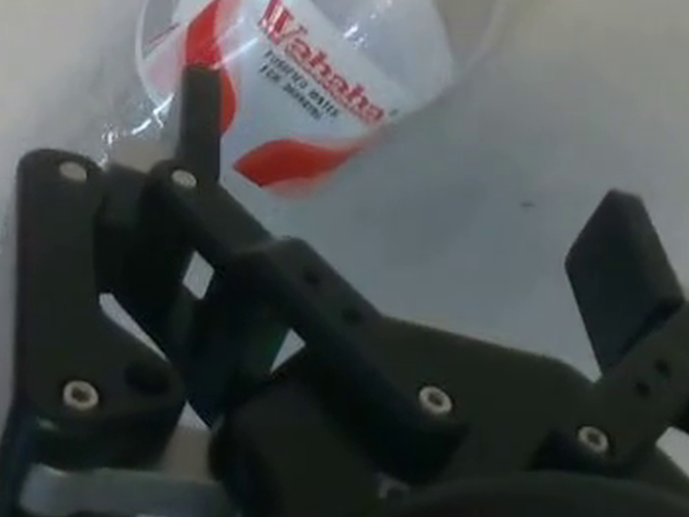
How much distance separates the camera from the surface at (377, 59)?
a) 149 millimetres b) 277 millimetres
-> b
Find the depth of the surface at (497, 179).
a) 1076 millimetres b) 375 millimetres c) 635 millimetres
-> b
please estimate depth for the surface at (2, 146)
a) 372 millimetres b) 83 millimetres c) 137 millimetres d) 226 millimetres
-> a
